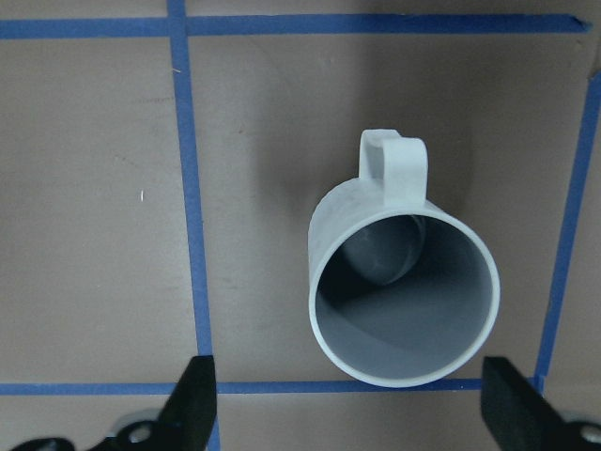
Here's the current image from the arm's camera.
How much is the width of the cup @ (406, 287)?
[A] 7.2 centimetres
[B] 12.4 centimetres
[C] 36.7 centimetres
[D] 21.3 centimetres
A
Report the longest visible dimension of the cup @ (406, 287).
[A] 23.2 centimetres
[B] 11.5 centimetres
B
